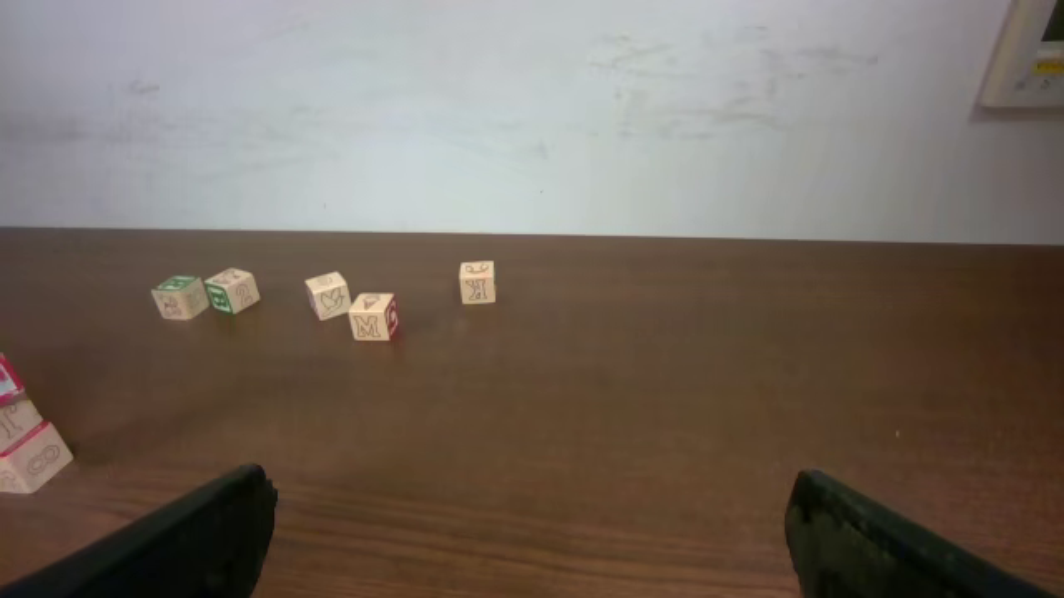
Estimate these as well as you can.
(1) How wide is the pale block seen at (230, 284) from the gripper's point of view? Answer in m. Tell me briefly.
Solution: To fit around the pale block seen at (230, 284), the fingers should spread 0.044 m.
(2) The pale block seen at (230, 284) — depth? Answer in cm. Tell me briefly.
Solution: Measured from the camera, the pale block seen at (230, 284) is 48.8 cm away.
